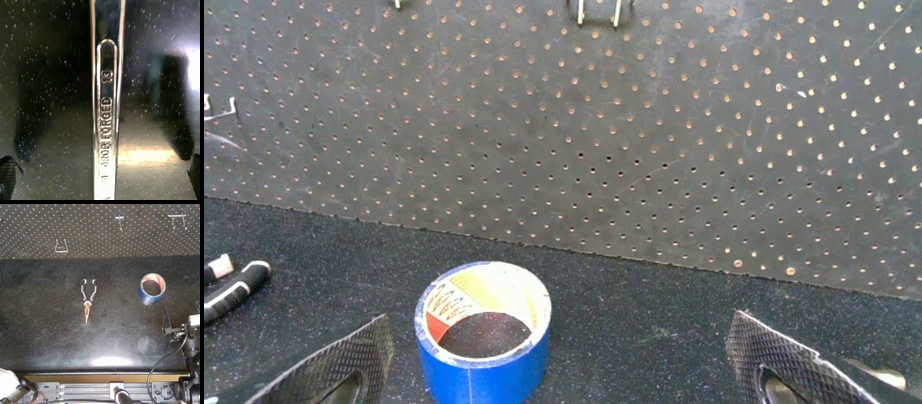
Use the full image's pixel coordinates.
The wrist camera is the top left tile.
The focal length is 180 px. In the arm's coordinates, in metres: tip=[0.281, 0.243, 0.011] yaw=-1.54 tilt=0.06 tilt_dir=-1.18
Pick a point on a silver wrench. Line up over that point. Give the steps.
Silver wrench: at (105, 111)
Spot straight below the gripper: (98, 163)
Offset right in the image: about 0.004 m
Offset up in the image: about 0.032 m
Image right, in the arm's axes = (cos(yaw), sin(yaw)) = (cos(-1.54), sin(-1.54)) = (0.031, -1.000)
Image up, in the arm's axes = (-sin(yaw), cos(yaw)) = (1.000, 0.031)
Move = offset right * image right + offset up * image up = 0.004 * (0.031, -1.000) + 0.032 * (1.000, 0.031) = (0.032, -0.003) m
New position = tip + move = (0.281, 0.243) + (0.032, -0.003) = (0.313, 0.240) m
Distance to move = sqrt(0.032^2 + (-0.003)^2) = 0.032 m
Lined up already (within 0.02 m)? 0.032 >= 0.02, so no
